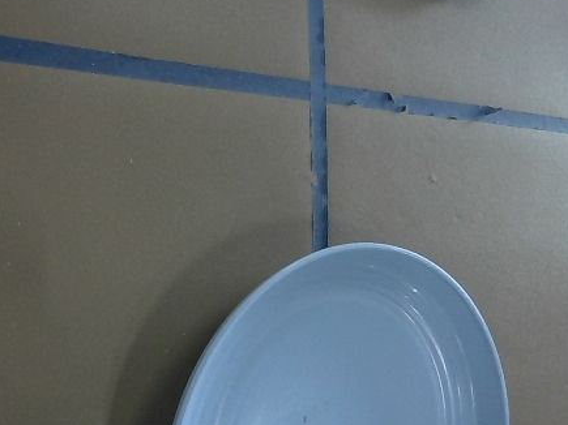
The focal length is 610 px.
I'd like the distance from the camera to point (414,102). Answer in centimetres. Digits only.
34.3
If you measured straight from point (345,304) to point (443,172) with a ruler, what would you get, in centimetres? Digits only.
10.5
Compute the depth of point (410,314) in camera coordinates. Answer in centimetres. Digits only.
32.4
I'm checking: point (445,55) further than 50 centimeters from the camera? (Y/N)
N.
